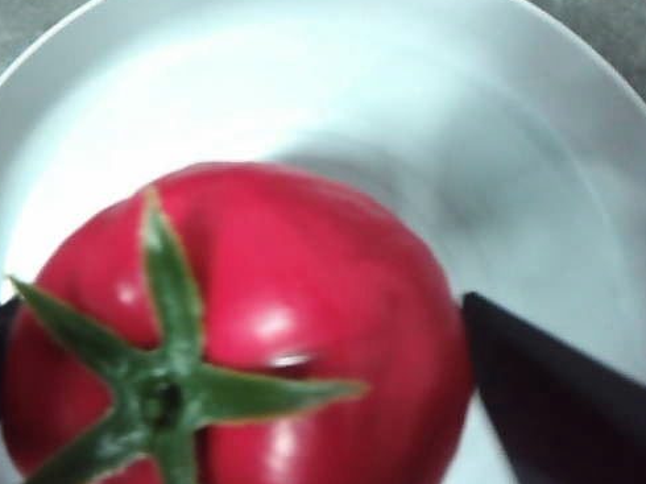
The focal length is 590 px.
Relative to the gripper, is the white plate at pixel <379, 69> positioned on the left or the right in this image?
[A] right
[B] left
[A]
Gripper fingertips to the tomato at pixel <319, 289>, straight line: at most 10 centimeters?
[A] No
[B] Yes
[B]
which direction in depth does the tomato at pixel <319, 289> travel to get to the white plate at pixel <379, 69>: farther from the camera or closer to it?
[A] closer
[B] farther
[B]
Which is it in the photo: is the tomato at pixel <319, 289> up or down from the white plate at pixel <379, 69>?
[A] up
[B] down
[B]
